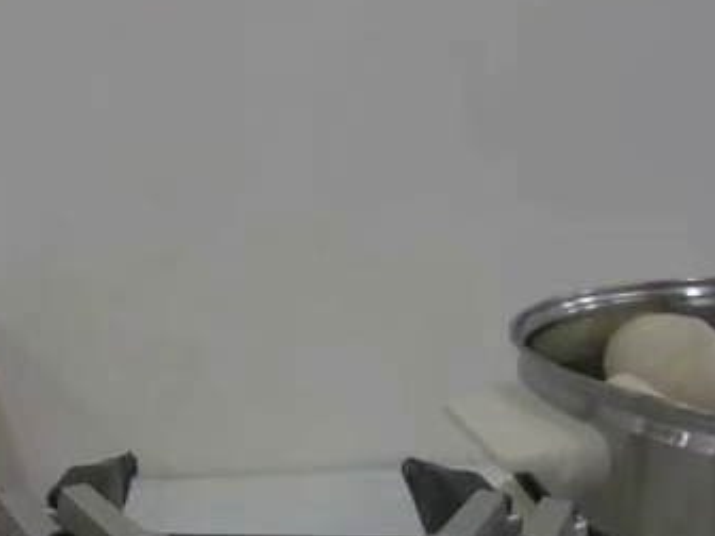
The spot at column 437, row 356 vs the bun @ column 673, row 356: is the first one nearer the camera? no
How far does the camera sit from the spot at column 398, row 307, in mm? 701 millimeters
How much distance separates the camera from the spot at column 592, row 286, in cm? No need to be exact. 71 centimeters
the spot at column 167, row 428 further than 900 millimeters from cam no
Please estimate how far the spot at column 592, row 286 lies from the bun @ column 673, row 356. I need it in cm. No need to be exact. 27 centimeters
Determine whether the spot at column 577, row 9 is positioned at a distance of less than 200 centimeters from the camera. yes
